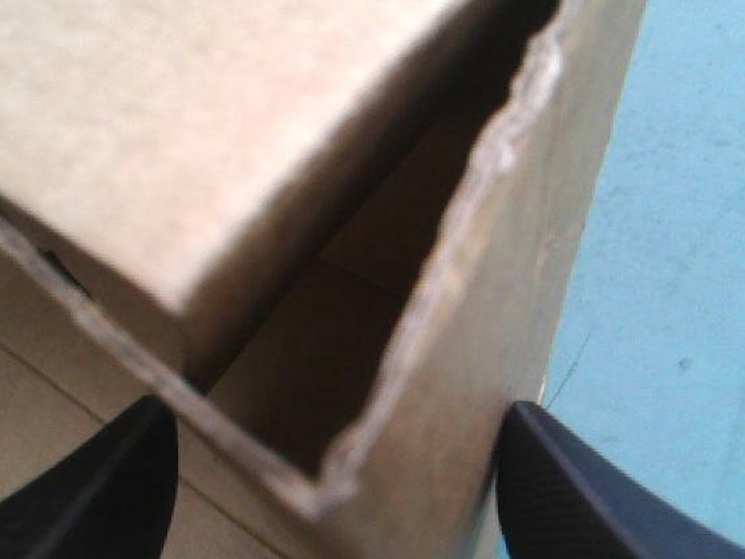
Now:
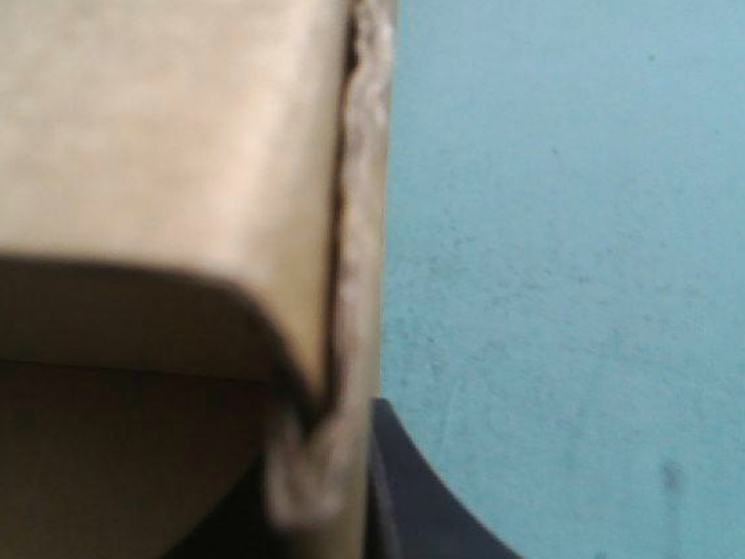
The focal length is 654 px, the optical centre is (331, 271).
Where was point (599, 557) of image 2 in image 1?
[683, 361]
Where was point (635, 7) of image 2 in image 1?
out of view
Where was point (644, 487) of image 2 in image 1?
[739, 315]
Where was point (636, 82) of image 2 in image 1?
out of view
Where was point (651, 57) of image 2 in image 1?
out of view
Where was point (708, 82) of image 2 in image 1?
out of view
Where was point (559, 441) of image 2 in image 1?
[665, 271]
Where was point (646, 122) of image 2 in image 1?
out of view
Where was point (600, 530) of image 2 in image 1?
[689, 342]
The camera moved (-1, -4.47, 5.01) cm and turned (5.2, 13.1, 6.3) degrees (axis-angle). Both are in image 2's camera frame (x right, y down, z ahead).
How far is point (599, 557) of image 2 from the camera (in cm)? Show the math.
Same point in image 1: (683, 361)
Lens distortion: small
Without the rotation = (683, 361) rotated by (-5.2, -13.1, -6.3) degrees = (522, 383)
Disparity in y = 383 − 557 = -174 px
Pixels from centre = 383 − 271 = 112 px
Depth = (focal length × move down − pixels from centre × move ahead) ÷ disparity = (654 × (-4.47) − 112 × 5.01) ÷ (-174) = (-2923.38 − 561.12) ÷ (-174) = -3484.5 ÷ (-174) = 20.0 cm
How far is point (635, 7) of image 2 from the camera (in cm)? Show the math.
Same point in image 1: out of view, so can't triangulate
Depth ≈ 36.0 cm
